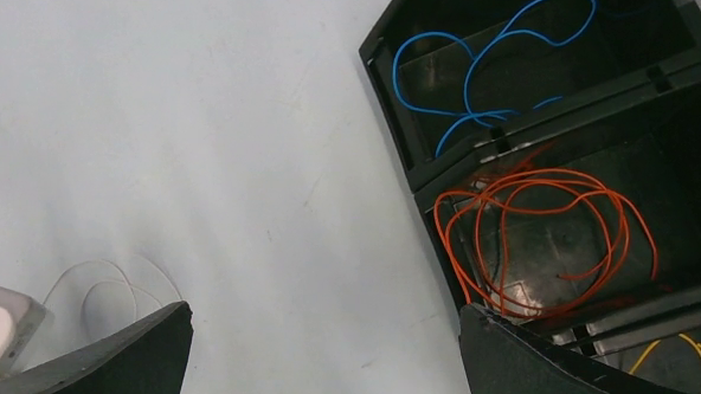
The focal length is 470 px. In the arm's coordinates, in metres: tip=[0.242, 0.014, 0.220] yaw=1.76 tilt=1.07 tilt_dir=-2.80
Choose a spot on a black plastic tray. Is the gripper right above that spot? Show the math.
Black plastic tray: pixel (642, 37)
Where the gripper would land: (398, 324)
Gap right in the picture ≈ 0.164 m
Gap up in the picture ≈ 0.178 m
Picture right, in the arm's axes = (cos(yaw), sin(yaw)) = (cos(1.76), sin(1.76)) = (-0.188, 0.982)
Picture up, in the arm's axes = (-sin(yaw), cos(yaw)) = (-0.982, -0.188)
Move = gap right * picture right + gap up * picture up = 0.164 * (-0.188, 0.982) + 0.178 * (-0.982, -0.188) = (-0.206, 0.128) m
Target = tip + move = (0.242, 0.014) + (-0.206, 0.128) = (0.036, 0.142) m
Distance to move = sqrt((-0.206)^2 + 0.128^2) = 0.243 m
Lined up (within 0.02 m)? 0.243 >= 0.02, so no
